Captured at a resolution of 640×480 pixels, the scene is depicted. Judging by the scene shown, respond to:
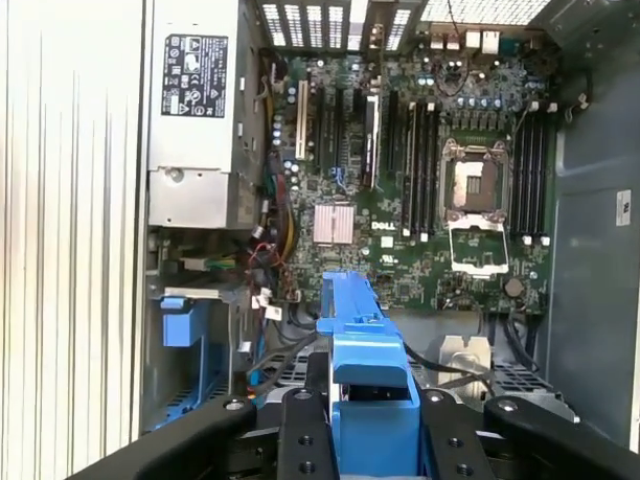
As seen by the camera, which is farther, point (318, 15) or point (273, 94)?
point (273, 94)

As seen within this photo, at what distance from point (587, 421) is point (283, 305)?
326 millimetres

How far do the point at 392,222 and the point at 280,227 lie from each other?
0.451ft

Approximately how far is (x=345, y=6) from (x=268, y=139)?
6.34 inches

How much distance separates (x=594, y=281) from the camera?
382 millimetres

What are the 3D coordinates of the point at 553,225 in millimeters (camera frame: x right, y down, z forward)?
(264, -16, 456)

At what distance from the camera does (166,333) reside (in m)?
0.334

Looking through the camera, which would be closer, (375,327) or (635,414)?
(375,327)

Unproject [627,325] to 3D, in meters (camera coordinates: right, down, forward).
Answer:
(0.256, 0.071, 0.334)

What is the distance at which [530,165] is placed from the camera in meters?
0.457

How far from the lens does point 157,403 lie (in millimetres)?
366

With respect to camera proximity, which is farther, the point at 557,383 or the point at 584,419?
the point at 557,383

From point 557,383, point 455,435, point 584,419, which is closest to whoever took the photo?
point 455,435

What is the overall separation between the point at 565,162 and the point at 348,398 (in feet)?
1.480

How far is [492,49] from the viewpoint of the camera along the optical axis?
1.402ft

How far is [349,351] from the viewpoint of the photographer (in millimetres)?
108

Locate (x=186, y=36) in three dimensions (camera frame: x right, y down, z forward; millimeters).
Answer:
(-104, -159, 319)

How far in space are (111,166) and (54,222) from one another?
0.098m

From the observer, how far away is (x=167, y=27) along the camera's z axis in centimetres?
31.9

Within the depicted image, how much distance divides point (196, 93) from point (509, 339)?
1.397ft

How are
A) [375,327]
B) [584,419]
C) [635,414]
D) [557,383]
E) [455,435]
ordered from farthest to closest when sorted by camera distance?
[557,383] > [584,419] > [635,414] > [375,327] > [455,435]

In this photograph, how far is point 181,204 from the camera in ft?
1.063

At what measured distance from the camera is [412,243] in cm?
45.9
